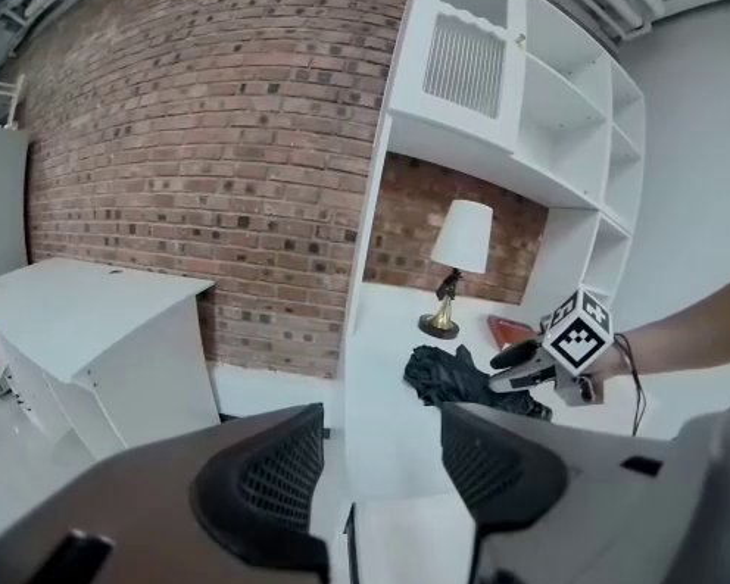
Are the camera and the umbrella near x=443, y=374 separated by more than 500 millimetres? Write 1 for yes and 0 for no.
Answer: 0
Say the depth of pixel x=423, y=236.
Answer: Maybe 775 millimetres.
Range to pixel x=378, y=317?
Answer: About 688 millimetres from the camera.
